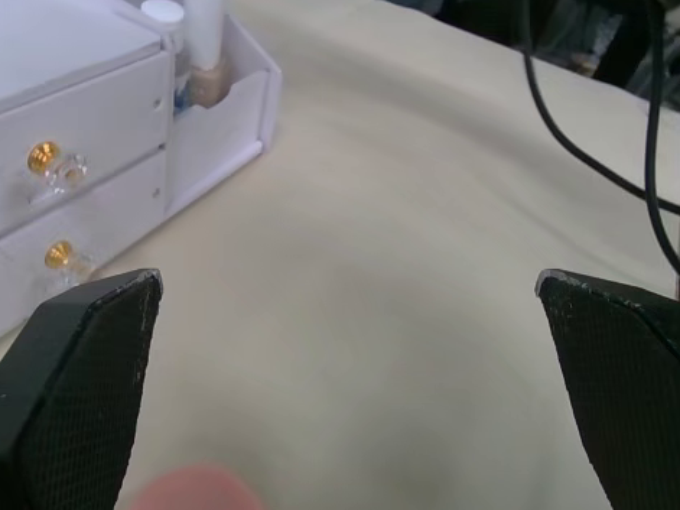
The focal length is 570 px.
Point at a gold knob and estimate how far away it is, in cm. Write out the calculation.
Location: (41, 158)
Endpoints: (31, 171), (53, 142)
Span in the image = sqrt((53 - 31)^2 + (171 - 142)^2) = 36 px
Physical span ≈ 1.4 cm
Depth = focal length * physical span / span in the image = 570 * 1.4 / 36 = 22.2 cm
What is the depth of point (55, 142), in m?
0.231
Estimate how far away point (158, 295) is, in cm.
10.5
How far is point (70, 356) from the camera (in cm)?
6.6
